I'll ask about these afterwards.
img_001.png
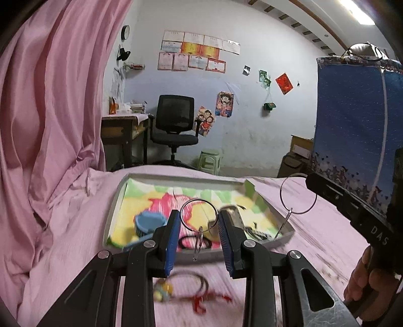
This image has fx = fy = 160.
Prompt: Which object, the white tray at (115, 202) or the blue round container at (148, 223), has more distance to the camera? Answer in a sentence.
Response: Between the white tray at (115, 202) and the blue round container at (148, 223), the greater distance from the camera belongs to the white tray.

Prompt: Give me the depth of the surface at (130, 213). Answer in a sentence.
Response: The surface at (130, 213) appears at a camera distance of 10.9 inches.

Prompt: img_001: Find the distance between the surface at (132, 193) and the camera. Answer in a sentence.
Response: In camera coordinates, the surface at (132, 193) has a depth of 13.5 inches.

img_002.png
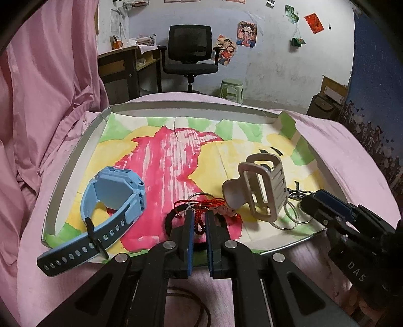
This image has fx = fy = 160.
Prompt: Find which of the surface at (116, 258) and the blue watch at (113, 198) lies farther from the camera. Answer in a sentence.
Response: In this photo, of the surface at (116, 258) and the blue watch at (113, 198), the more distant one is the blue watch at (113, 198).

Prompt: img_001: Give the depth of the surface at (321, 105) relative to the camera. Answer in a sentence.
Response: Seen from the camera, the surface at (321, 105) lies at a depth of 39.6 inches.

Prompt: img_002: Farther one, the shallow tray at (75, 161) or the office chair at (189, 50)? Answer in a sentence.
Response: Depth comparison of the shallow tray at (75, 161) and the office chair at (189, 50): the farther is the office chair.

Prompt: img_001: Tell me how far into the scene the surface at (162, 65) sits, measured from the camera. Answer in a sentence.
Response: The surface at (162, 65) sits 65.3 inches from the camera.

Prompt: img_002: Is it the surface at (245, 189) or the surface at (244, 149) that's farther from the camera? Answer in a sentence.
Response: Ranking the surface at (245, 189) and the surface at (244, 149) by depth, the farther comes out as the surface at (244, 149).

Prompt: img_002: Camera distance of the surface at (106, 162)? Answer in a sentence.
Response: From the look of it, the surface at (106, 162) is 7.0 inches from the camera.

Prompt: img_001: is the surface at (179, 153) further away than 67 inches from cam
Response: yep

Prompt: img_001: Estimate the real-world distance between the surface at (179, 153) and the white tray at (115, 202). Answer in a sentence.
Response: The direct distance between the surface at (179, 153) and the white tray at (115, 202) works out to 76.7 inches.

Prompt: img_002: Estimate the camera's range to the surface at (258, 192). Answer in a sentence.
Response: The distance between the lens and the surface at (258, 192) is 5.2 inches.

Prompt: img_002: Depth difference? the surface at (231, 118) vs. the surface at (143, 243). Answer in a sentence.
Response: The surface at (231, 118) is more remote from the camera than the surface at (143, 243) by 6.7 inches.

